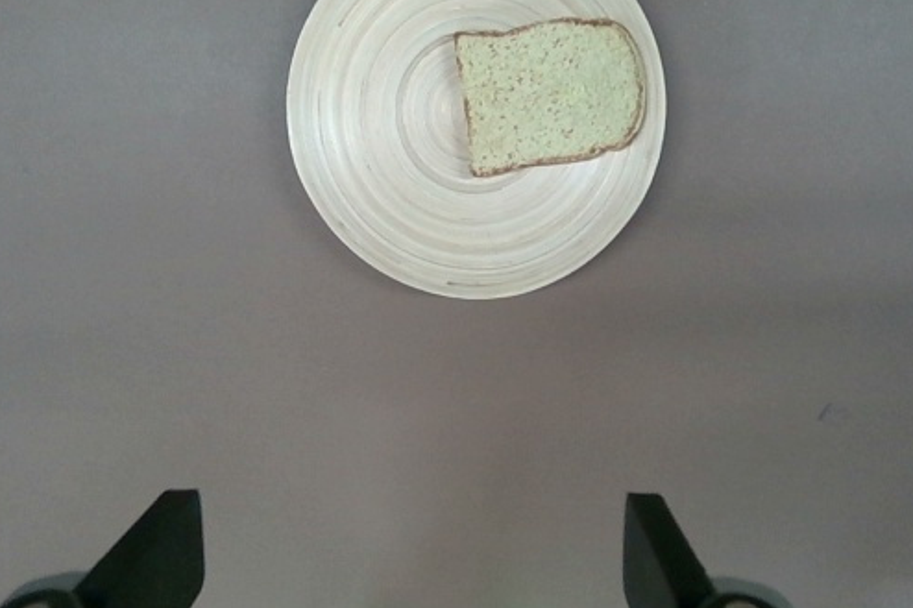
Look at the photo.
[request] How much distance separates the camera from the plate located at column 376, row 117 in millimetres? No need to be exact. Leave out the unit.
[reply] 594
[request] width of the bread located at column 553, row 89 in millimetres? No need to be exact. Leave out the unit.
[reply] 141
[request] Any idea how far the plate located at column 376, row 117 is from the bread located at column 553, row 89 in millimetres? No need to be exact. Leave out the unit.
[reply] 147
